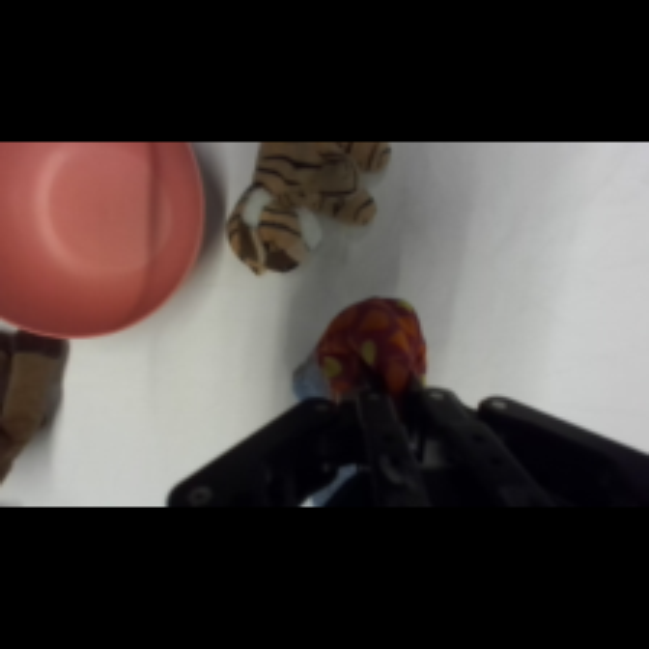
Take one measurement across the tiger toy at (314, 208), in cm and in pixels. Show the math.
Actual size ≈ 10.2 cm
Opposite edges: (236, 208), (375, 208)
Size in the image = 375 - 236 = 139 px
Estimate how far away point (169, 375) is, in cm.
30.1
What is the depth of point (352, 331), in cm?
15.1
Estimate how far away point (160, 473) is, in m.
0.32
